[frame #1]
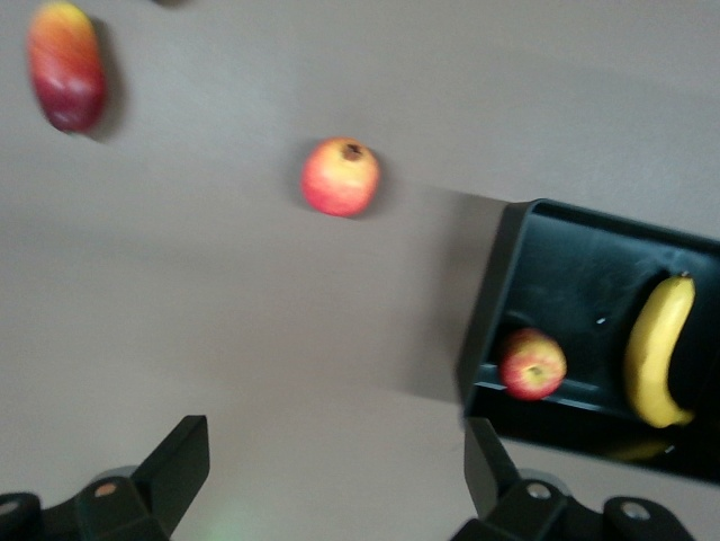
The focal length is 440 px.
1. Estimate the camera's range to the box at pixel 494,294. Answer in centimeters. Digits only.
43.0
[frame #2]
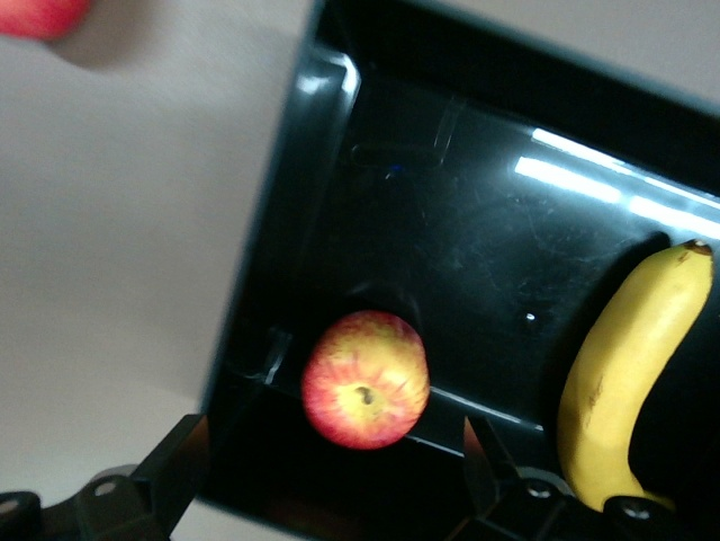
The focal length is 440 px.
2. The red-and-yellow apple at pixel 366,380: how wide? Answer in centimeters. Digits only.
6.9
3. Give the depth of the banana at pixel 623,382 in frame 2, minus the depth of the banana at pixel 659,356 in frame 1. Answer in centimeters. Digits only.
-23.9
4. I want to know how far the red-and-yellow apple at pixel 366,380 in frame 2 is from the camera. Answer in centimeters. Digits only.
22.5
